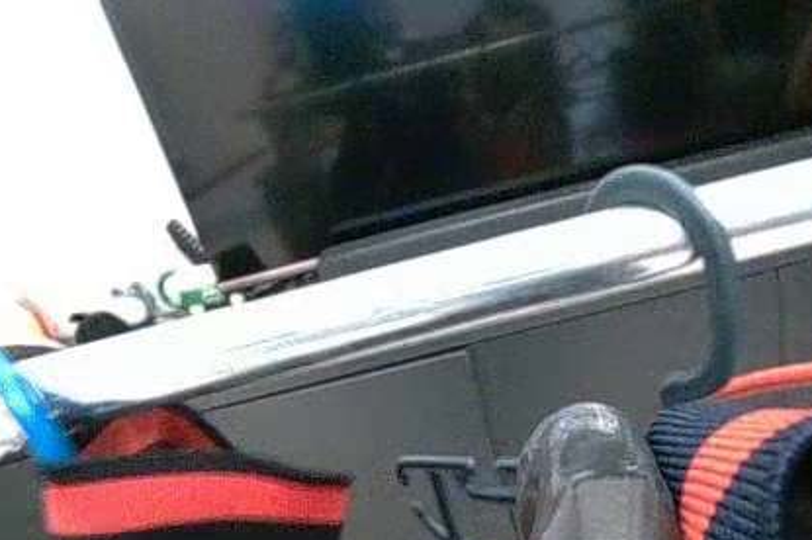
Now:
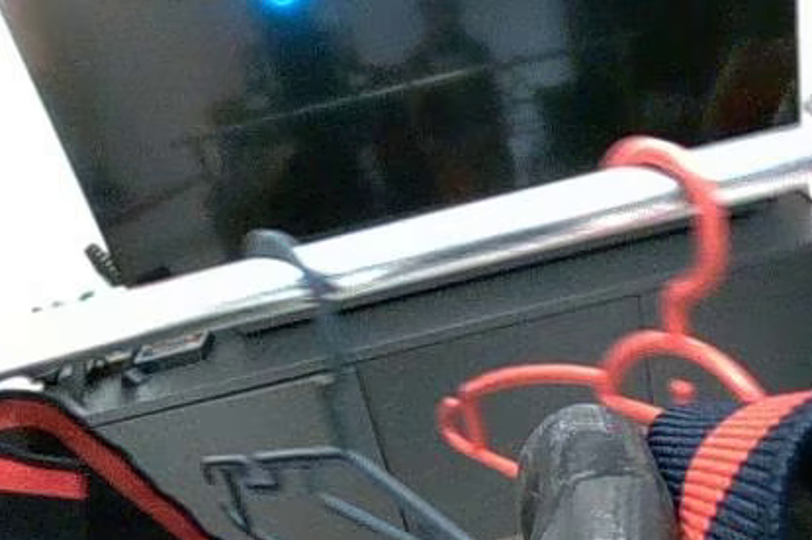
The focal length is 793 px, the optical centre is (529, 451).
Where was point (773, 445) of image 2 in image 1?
on the gripper
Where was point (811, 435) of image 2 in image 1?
on the gripper
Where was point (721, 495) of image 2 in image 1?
on the gripper
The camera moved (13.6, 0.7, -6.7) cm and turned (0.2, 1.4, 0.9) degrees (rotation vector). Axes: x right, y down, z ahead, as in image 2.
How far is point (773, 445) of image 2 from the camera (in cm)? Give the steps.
Match in image 1: it moves with the camera, so can't triangulate
Estimated depth ≈ 6.2 cm
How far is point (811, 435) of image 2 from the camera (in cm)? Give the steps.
Match in image 1: it moves with the camera, so can't triangulate
Estimated depth ≈ 6.2 cm
